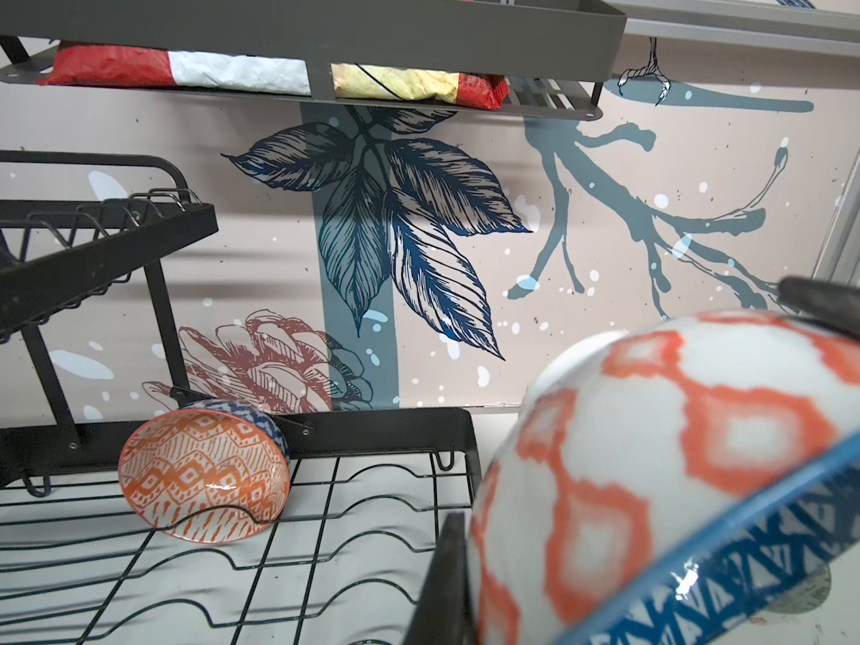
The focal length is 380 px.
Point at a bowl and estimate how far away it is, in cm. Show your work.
Position in the image: (206, 462)
Opposite edges: (201, 400), (207, 543)
Size in the image = √((207 - 201)² + (543 - 400)²) = 143 px
Actual size ≈ 11.1 cm
Depth = focal length × actual size / size in the image = 380 × 11.1 / 143 = 29.5 cm
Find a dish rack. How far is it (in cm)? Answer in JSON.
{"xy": [64, 578], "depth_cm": 26.6}
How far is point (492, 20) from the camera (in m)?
0.23
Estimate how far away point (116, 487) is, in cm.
33.0
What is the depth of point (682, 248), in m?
0.48
